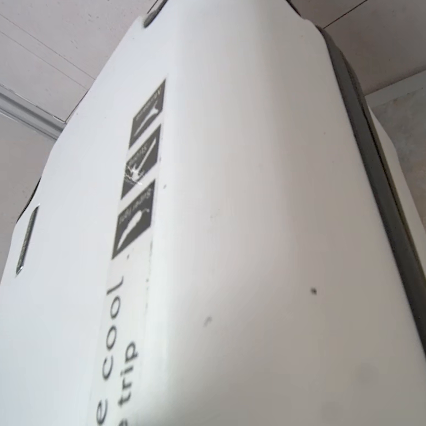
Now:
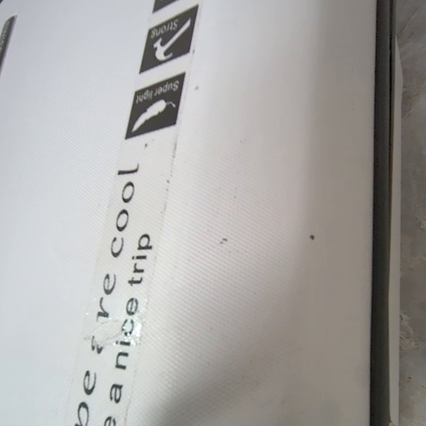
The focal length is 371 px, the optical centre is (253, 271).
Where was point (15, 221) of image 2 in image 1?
out of view
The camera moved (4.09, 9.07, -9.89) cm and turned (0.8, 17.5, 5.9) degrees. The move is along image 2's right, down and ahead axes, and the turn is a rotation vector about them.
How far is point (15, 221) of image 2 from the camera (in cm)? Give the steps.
Match in image 1: out of view, so can't triangulate
Depth by eye ≈ 17.7 cm
